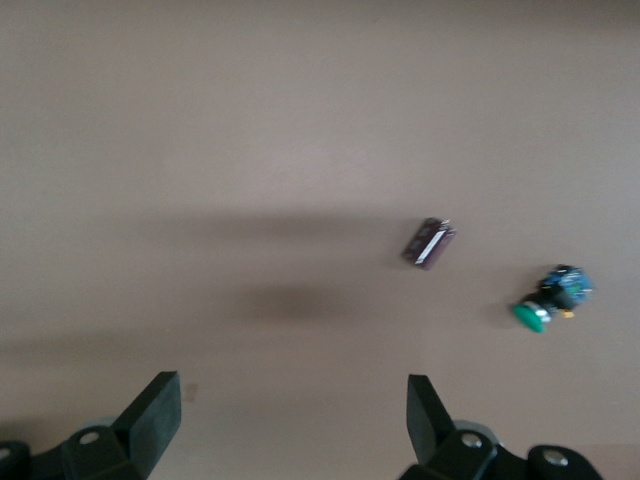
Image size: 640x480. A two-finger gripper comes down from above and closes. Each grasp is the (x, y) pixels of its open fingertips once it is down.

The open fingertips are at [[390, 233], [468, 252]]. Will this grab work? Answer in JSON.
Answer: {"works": true}

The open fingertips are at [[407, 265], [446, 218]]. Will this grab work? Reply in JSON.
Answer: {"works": true}

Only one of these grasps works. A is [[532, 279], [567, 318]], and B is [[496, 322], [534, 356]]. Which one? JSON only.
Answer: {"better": "A", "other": "misses"}

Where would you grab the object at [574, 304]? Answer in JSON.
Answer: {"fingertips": [[534, 279], [565, 318]]}

